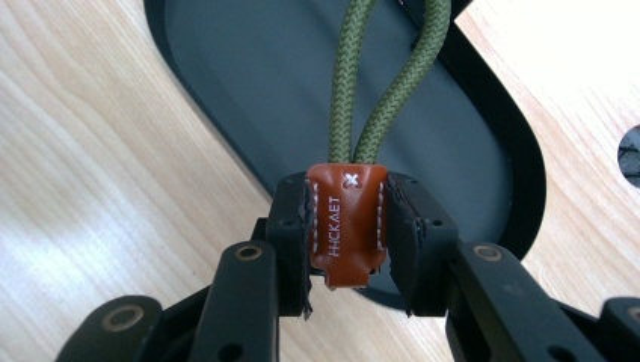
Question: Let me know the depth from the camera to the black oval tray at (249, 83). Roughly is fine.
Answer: about 9 inches

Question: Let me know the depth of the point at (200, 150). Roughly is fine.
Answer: about 9 inches

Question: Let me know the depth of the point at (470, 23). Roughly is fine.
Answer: about 9 inches

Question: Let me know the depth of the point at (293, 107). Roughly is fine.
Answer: about 9 inches

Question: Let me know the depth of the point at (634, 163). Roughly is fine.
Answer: about 9 inches

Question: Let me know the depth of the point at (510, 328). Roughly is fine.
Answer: about 2 inches

